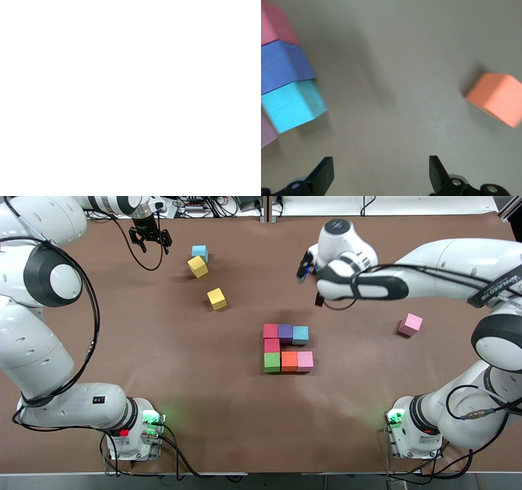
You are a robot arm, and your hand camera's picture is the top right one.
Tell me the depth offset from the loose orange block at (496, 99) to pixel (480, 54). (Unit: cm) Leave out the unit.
4.4
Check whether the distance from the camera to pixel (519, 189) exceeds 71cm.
No.
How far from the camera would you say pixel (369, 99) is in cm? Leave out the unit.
29.6
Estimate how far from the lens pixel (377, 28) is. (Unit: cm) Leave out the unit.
27.6
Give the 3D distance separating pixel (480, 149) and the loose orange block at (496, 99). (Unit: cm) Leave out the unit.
12.8
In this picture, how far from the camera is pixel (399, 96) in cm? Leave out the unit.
29.7
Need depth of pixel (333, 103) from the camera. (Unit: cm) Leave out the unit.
29.5
